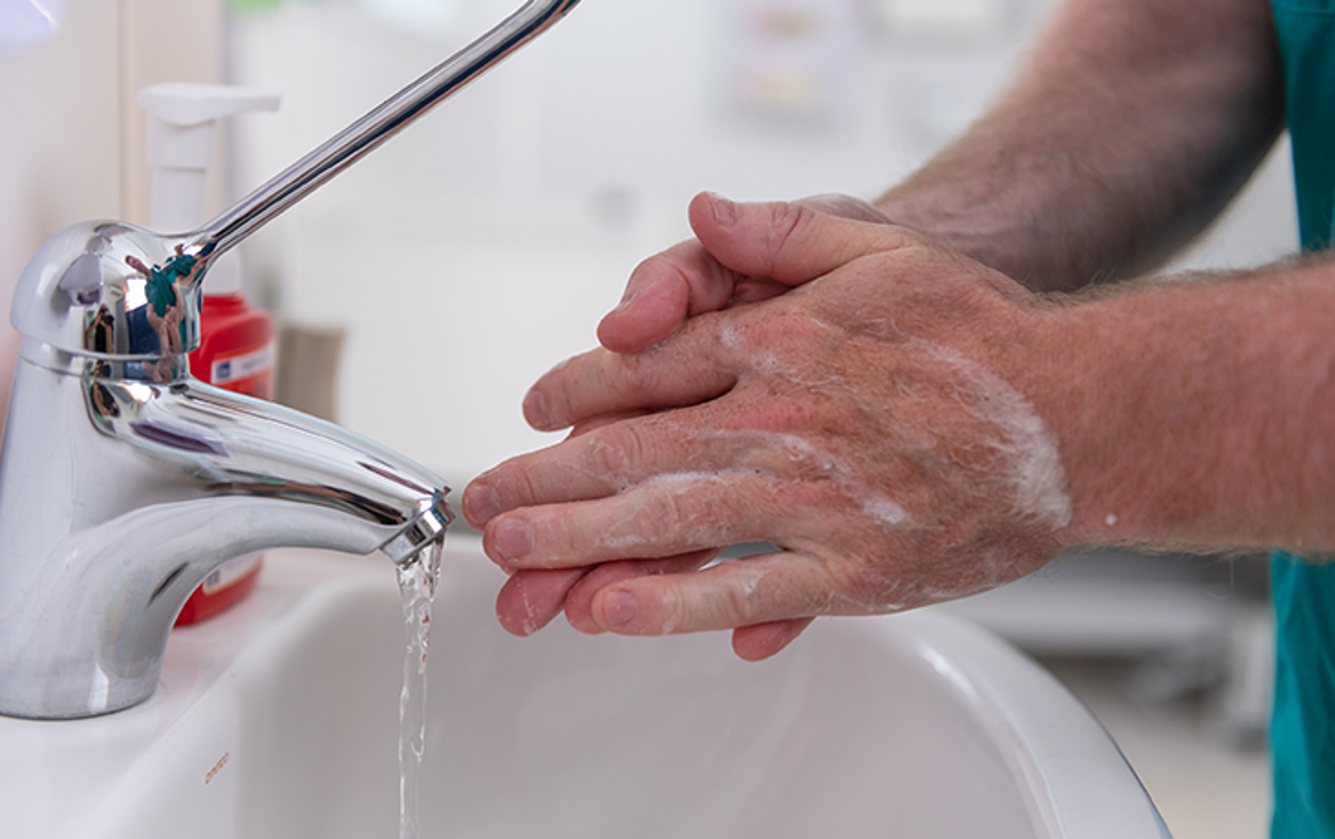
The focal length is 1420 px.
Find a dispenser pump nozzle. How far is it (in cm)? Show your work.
Position in the image: (191, 156)
Opposite edges: (194, 84), (205, 291)
Apparent size = sqrt((205 - 194)^2 + (291 - 84)^2) = 207 px
Actual size ≈ 7.9 cm
Distance = focal length * actual size / apparent size = 1420 * 7.9 / 207 = 54.2 cm
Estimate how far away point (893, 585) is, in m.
0.50
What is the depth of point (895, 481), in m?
0.49
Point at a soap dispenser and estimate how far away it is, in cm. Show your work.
Position in the image: (222, 287)
Opposite edges: (192, 86), (240, 598)
Apparent size = sqrt((240 - 192)^2 + (598 - 86)^2) = 514 px
Actual size ≈ 19.8 cm
Distance = focal length * actual size / apparent size = 1420 * 19.8 / 514 = 54.7 cm
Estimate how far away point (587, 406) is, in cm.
57.6
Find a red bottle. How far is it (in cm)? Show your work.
Position in the image: (238, 373)
Opposite edges: (220, 611), (224, 264)
Apparent size = sqrt((224 - 220)^2 + (611 - 264)^2) = 347 px
Actual size ≈ 13.7 cm
Distance = focal length * actual size / apparent size = 1420 * 13.7 / 347 = 56.1 cm
